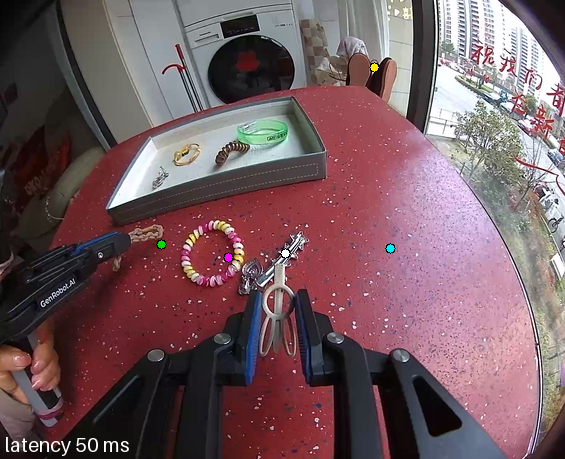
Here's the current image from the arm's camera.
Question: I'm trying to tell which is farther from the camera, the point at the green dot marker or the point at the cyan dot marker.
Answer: point at the green dot marker

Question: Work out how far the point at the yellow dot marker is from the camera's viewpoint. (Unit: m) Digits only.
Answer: 0.709

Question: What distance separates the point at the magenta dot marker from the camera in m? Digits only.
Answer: 0.196

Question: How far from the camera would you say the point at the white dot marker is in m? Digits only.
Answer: 0.181

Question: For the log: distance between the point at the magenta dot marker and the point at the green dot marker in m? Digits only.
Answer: 0.089

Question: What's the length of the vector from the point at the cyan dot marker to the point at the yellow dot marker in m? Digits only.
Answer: 0.955

